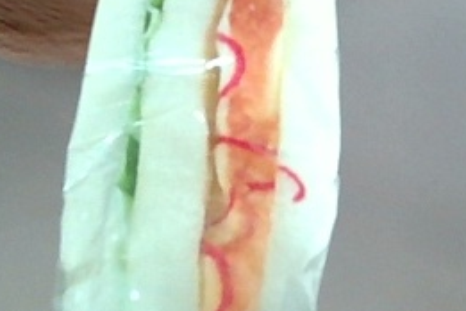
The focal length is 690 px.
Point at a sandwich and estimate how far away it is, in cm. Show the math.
Location: (202, 163)
Opposite edges: (67, 162), (336, 170)
Apparent size = √((336 − 67)² + (170 − 162)²) = 269 px
True size ≈ 4.5 cm
Depth = focal length × true size ÷ apparent size = 690 × 4.5 ÷ 269 = 11.5 cm
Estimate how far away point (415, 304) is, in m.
0.478
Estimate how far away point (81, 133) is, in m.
0.117
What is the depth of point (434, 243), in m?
0.463
